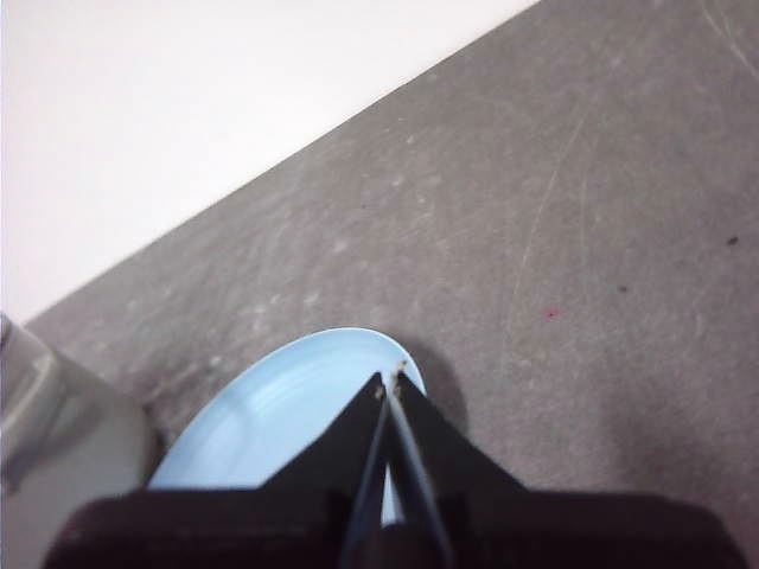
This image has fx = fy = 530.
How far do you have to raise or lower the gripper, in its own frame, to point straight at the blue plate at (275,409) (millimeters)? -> down: 131
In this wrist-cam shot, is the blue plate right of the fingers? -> No.
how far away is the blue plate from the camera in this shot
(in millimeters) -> 350
